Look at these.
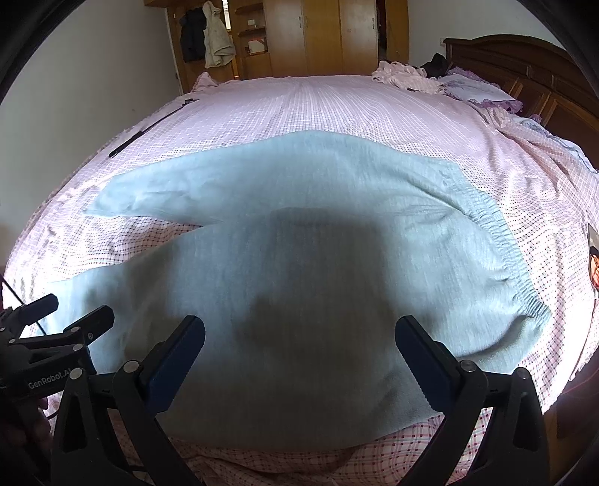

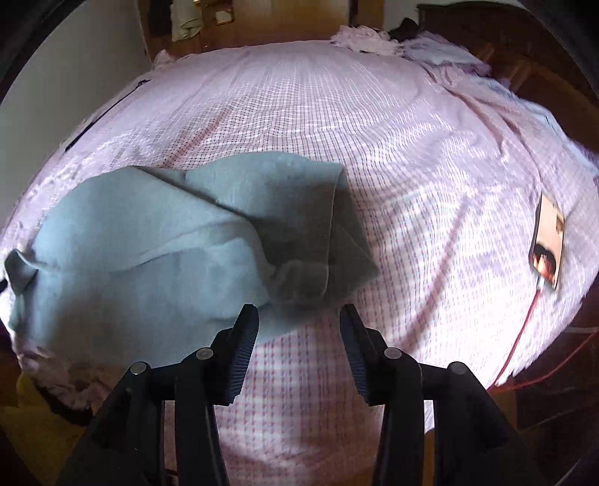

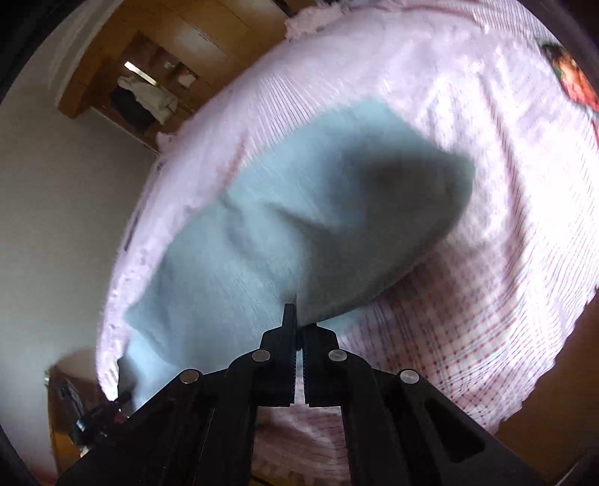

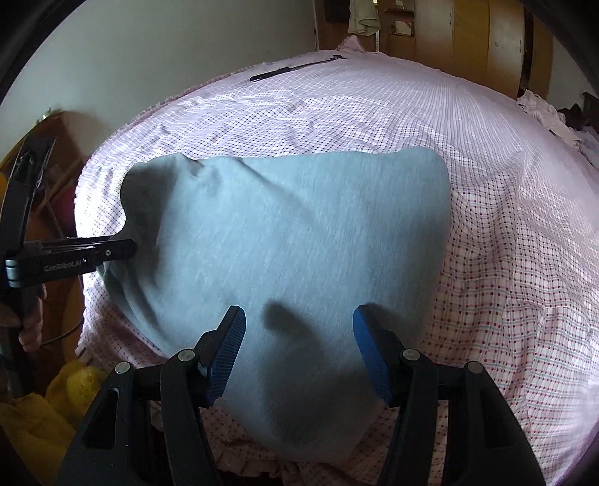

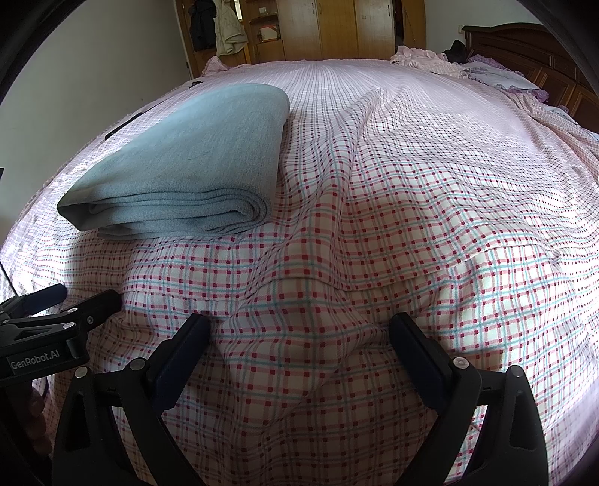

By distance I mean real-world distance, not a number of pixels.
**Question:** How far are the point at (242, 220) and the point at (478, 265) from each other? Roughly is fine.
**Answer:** About 11 cm

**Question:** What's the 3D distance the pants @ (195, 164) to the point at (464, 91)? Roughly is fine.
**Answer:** About 63 cm

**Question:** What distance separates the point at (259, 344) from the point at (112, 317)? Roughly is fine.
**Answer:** About 9 cm

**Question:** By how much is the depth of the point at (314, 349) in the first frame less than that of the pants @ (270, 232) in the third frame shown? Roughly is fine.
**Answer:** 6 cm

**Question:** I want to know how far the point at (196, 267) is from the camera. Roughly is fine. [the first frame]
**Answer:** About 19 cm

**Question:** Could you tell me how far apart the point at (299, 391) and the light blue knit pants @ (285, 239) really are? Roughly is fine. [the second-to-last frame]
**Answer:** About 9 cm

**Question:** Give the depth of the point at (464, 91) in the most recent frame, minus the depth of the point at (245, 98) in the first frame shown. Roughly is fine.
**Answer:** -33 cm

